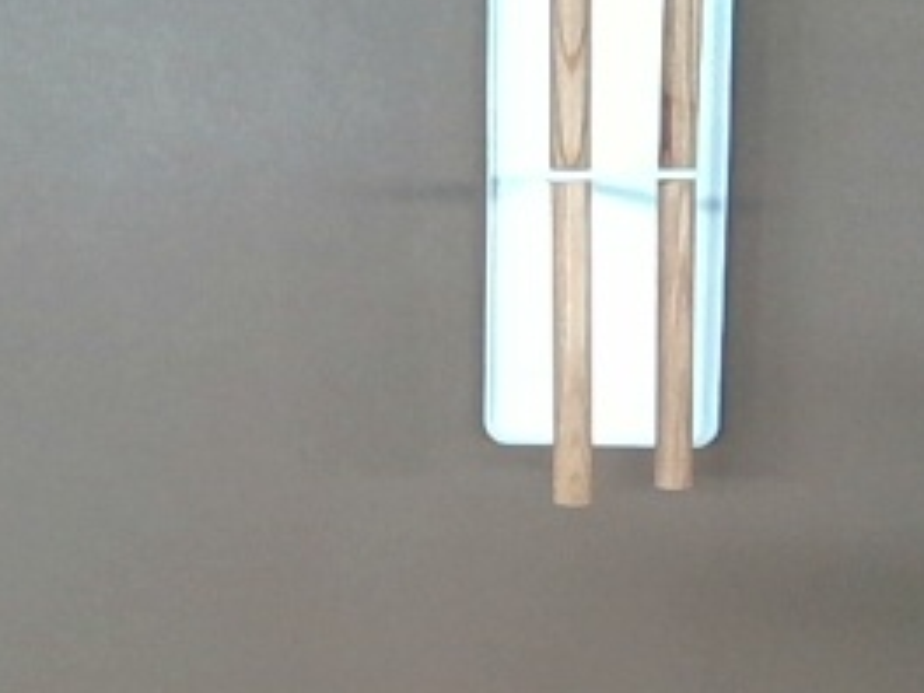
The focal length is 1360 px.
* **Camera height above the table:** 62 cm
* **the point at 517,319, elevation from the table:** 2 cm
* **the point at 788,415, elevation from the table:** 0 cm
